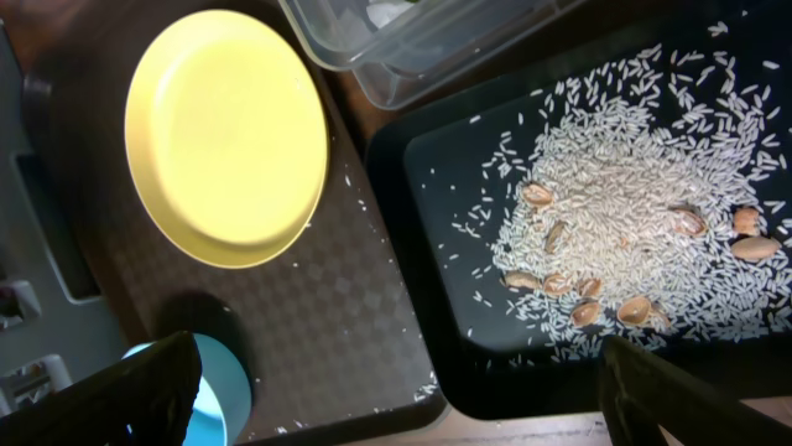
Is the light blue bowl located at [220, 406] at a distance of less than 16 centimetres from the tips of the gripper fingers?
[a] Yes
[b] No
[b] No
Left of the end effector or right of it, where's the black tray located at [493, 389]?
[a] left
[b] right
[b] right
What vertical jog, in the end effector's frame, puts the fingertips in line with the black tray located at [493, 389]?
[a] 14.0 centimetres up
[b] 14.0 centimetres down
[b] 14.0 centimetres down
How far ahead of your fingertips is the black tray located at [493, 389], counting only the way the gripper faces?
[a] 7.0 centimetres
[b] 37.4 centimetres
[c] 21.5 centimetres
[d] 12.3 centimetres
[d] 12.3 centimetres
